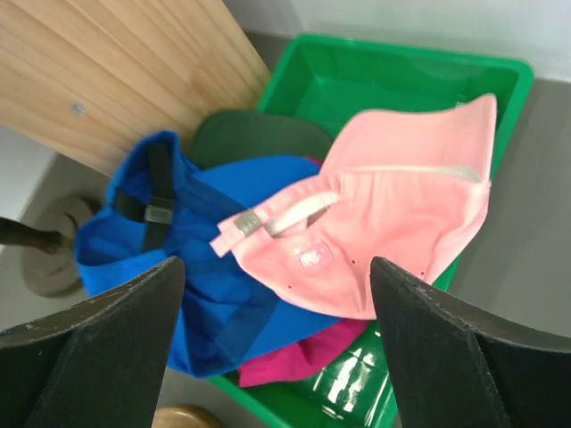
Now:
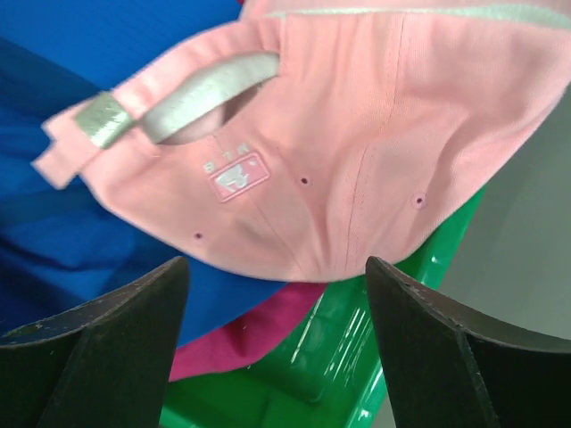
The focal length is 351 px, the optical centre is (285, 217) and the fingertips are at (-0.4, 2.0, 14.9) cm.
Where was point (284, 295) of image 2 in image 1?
[337, 327]
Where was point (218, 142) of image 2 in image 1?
[303, 237]
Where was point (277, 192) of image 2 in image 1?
[336, 266]
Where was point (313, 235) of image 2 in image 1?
[356, 292]
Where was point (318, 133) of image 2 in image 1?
[361, 234]
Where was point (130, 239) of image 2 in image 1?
[248, 290]
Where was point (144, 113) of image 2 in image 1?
[267, 220]
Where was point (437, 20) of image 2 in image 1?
[421, 174]
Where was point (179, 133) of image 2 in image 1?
[284, 231]
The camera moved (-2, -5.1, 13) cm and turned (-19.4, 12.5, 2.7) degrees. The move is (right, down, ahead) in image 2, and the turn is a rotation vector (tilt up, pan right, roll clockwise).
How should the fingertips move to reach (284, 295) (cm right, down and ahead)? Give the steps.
In image 1: (337, 327)
Lens distortion: small
Corrected for the turn = (337, 327) rotated by (19.4, -12.5, -2.7) degrees = (261, 203)
Shift in y = 203 − 295 = -92 px
Pixels from centre = 203 − 217 = -14 px
Depth = (focal length × move down − pixels from centre × move ahead) ÷ shift = (351 × (-5.1) − (-14) × 13) ÷ (-92) = (-1790.1 − (-182)) ÷ (-92) = -1608.1 ÷ (-92) = 17.5 cm
Right of the camera = (x − centre x) × depth ÷ focal length = (284 − 285) × 17.5 ÷ 351 = 0.0 cm
Down from the camera = (y − centre y) × depth ÷ focal length = (295 − 217) × 17.5 ÷ 351 = 3.9 cm
From the fingertips = (right, down, depth) − fingertips = (0.0, 3.9, 17.5) − (-0.4, 2.0, 14.9) = (0.4, 1.9, 2.6) cm
Between the fingers? no
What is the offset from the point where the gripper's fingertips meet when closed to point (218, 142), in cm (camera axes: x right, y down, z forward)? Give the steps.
In image 1: (303, 237)
Lens distortion: small, but the parallax is too slight for a reliable depth
Depth by eye ≈ 18.6 cm
Right of the camera = (x − centre x) × depth ÷ focal length = (218 − 285) × 18.6 ÷ 351 = -3.6 cm
Down from the camera = (y − centre y) × depth ÷ focal length = (142 − 217) × 18.6 ÷ 351 = -4.0 cm
From the fingertips = (right, down, depth) − fingertips = (-3.6, -4.0, 18.6) − (-0.4, 2.0, 14.9) = (-3.2, -6.0, 3.7) cm
Between the fingers? no
